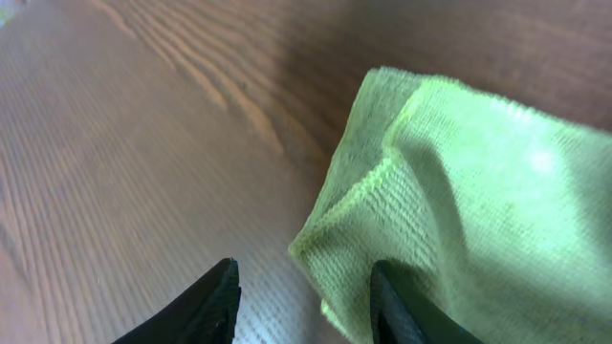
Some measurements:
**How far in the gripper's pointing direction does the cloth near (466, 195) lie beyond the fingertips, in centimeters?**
2.0

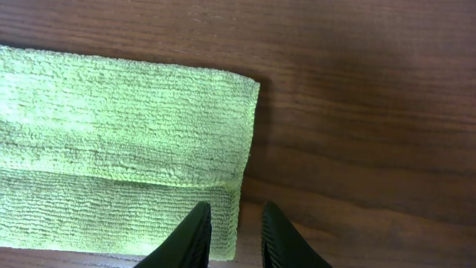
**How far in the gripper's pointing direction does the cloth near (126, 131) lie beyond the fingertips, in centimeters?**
4.3

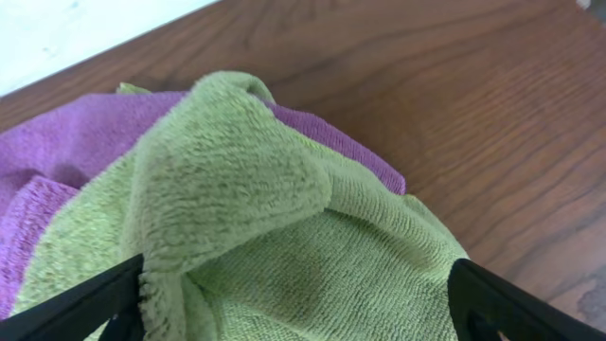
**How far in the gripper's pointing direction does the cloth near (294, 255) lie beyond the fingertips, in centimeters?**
3.0

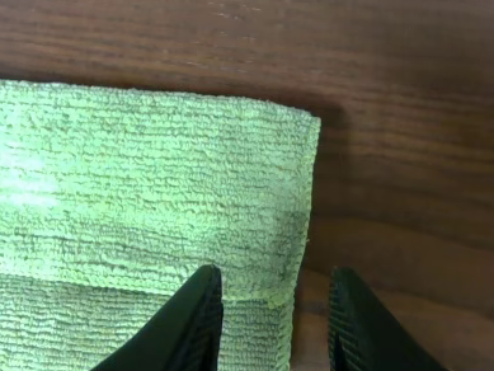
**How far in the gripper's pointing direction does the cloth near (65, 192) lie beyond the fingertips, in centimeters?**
4.9

